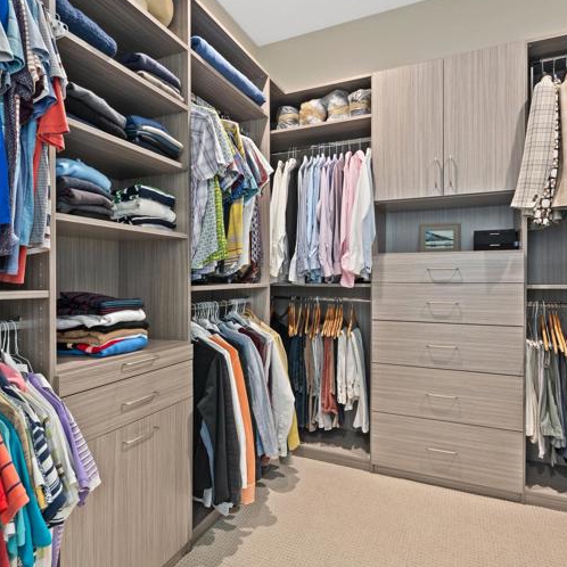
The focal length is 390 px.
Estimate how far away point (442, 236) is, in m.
2.320
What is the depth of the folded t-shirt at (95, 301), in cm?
147.5
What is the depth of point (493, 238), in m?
2.184
